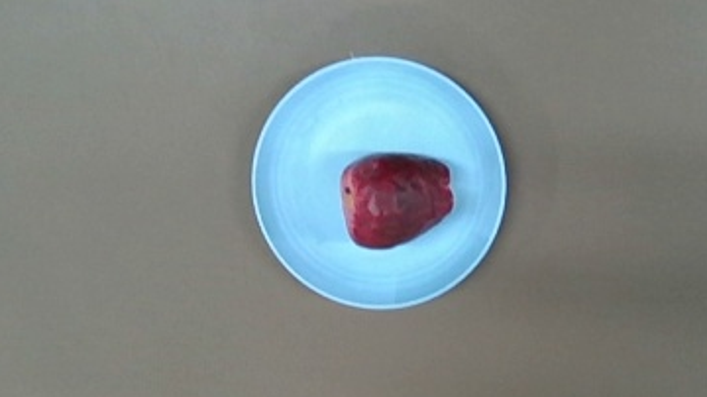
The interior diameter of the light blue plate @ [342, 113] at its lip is 186 mm.
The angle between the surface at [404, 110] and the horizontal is 7°.
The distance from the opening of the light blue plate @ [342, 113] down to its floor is 16 mm.
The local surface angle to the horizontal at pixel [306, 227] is 15°.
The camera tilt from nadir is 12°.
